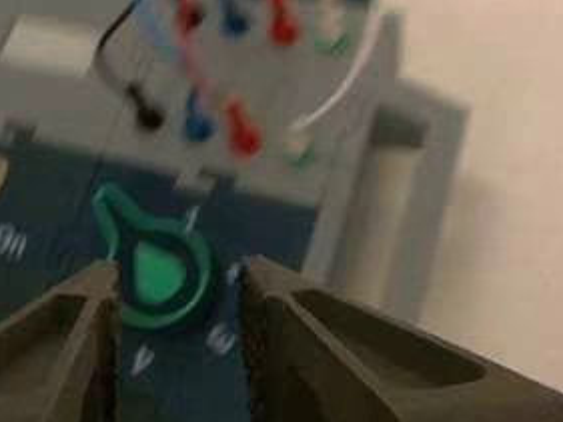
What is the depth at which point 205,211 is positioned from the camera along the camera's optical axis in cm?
35.7

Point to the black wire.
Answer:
(117, 27)

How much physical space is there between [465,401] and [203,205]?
0.275 metres

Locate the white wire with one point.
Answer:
[353,73]

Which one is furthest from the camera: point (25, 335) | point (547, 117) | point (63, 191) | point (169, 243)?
point (547, 117)

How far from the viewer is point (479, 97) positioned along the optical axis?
462 millimetres

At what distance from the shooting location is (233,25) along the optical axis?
0.387 m

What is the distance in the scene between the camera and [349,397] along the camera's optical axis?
0.303 feet

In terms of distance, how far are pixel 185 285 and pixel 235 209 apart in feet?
0.153

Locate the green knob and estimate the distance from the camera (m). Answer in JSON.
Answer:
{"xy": [159, 271], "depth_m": 0.326}

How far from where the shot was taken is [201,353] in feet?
1.095

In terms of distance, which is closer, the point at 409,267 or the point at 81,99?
the point at 409,267

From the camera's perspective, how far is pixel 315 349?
4.02 inches

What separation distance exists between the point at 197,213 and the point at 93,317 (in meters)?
0.249

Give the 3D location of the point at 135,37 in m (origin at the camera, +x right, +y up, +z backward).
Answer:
(-0.070, 0.083, -0.395)

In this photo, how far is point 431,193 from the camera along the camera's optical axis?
0.350 meters

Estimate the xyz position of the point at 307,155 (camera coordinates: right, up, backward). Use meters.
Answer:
(0.009, 0.024, -0.361)

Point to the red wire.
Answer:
[185, 43]

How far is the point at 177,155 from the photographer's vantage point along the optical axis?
369mm

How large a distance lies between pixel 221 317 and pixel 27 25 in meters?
0.182

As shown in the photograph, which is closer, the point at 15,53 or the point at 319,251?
the point at 319,251
